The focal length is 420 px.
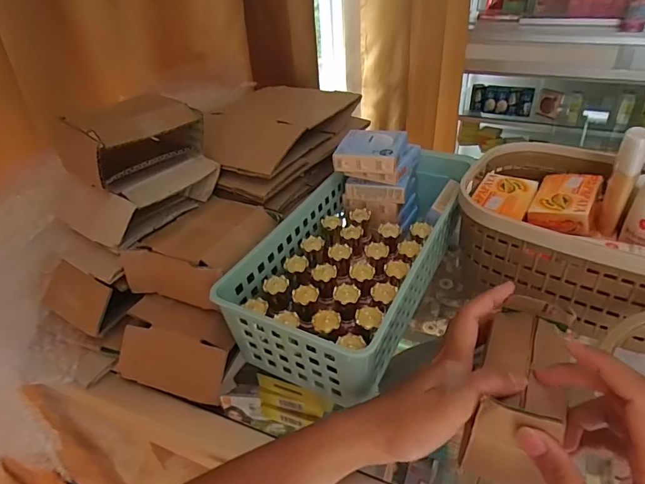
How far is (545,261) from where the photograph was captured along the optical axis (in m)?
0.347

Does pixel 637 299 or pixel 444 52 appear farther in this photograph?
pixel 444 52

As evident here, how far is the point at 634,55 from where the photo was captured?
1.295 meters

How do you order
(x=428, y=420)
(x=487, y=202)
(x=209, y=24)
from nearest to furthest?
(x=428, y=420) < (x=487, y=202) < (x=209, y=24)

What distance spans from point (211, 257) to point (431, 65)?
1065mm

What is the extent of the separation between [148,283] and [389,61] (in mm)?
820

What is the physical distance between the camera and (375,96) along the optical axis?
1044mm

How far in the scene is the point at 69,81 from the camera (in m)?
0.526

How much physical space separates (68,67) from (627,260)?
0.623 m

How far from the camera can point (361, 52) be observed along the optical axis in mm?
988

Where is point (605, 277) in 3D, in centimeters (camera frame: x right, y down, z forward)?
(21.7, 2.8, 32.3)

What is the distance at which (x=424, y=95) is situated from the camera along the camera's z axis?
1222mm

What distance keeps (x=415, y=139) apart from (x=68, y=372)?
3.769 ft

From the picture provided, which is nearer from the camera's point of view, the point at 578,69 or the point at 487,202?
the point at 487,202

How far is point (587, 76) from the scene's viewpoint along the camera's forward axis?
1.441 meters

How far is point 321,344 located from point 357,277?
0.286ft

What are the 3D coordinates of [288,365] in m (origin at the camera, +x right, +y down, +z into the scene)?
(-0.027, 0.097, 0.335)

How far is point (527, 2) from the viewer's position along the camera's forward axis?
5.238ft

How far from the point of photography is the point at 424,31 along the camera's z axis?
1086 mm

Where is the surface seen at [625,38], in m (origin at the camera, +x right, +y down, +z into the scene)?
(0.969, -0.649, 1.337)

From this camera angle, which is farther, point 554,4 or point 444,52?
point 554,4

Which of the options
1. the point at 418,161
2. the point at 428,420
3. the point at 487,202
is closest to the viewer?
the point at 428,420

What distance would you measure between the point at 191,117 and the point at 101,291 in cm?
17.8
